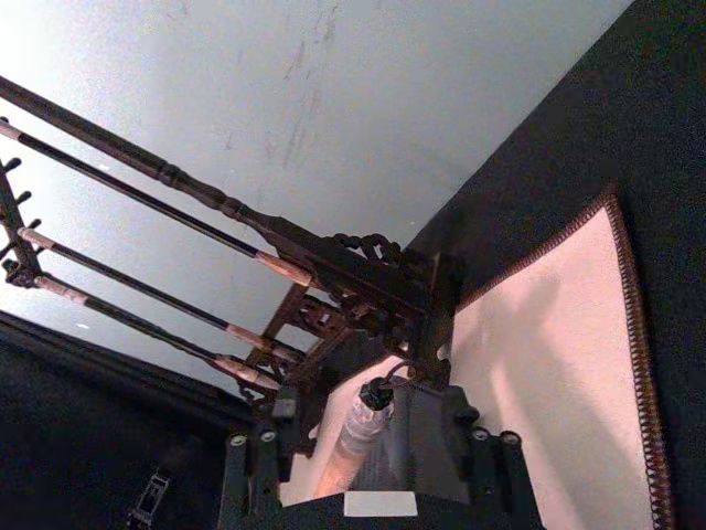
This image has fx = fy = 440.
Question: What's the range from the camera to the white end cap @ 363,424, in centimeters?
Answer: It's about 15.5 cm away.

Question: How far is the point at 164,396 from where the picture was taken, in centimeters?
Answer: Roughly 106.9 cm.

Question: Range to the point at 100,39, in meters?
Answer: Roughly 0.391 m from the viewpoint.

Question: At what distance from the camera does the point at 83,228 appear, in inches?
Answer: Its depth is about 26.0 in.

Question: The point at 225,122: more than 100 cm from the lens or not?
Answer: Nope

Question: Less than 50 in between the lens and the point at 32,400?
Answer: Yep

